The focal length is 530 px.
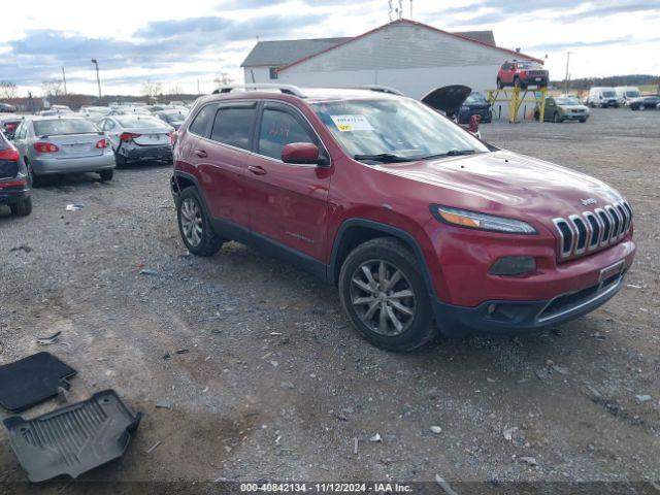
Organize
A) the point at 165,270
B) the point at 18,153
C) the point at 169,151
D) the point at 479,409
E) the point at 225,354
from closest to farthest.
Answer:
the point at 479,409 < the point at 225,354 < the point at 165,270 < the point at 18,153 < the point at 169,151

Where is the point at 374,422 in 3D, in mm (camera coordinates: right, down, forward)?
(272, 1062, 3189)

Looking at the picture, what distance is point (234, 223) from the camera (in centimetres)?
525

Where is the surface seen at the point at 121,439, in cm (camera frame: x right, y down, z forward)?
(-118, 109, 298)

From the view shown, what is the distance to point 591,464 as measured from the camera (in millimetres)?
2811

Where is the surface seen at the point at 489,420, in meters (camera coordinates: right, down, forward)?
(0.97, 1.05, 3.19)

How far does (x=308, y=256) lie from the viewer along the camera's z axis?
14.3 ft

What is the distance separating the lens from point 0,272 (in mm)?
5902

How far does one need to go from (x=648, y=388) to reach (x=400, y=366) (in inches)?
63.4

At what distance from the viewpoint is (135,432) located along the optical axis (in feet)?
10.2

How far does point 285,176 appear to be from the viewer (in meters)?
4.44

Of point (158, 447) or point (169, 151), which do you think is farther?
point (169, 151)

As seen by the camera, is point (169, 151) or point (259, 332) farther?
point (169, 151)

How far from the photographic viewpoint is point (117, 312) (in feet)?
15.6

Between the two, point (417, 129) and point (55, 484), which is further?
point (417, 129)

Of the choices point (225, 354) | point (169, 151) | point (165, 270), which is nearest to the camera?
point (225, 354)

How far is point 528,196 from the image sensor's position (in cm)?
338

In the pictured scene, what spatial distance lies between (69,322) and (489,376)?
3.51m

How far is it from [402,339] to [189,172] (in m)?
3.33

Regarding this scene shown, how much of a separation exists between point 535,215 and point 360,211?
3.89 feet

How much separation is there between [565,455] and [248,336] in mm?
2426

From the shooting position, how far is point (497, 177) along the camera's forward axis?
12.1ft

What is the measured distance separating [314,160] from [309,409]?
72.3 inches
